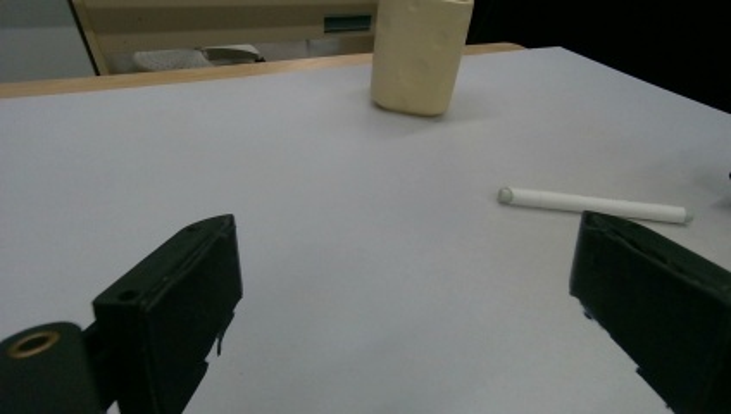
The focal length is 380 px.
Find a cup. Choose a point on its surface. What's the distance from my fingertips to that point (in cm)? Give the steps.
Where the fingertips would meet: pixel (397, 231), depth ≈ 11.4 cm
Cup: pixel (423, 52), depth ≈ 33.6 cm
Ahead = object depth - fingertip depth = 33.6 - 11.4 = 22.2 cm
Right of the fingertips ≈ 4.2 cm
Down from the fingertips ≈ -14.7 cm
Distance = √(ahead² + right² + down²) = √(22.2² + 4.2² + (-14.7)²) = 27.0 cm
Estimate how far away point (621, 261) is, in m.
0.076
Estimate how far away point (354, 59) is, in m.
0.554
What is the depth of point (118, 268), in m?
0.209
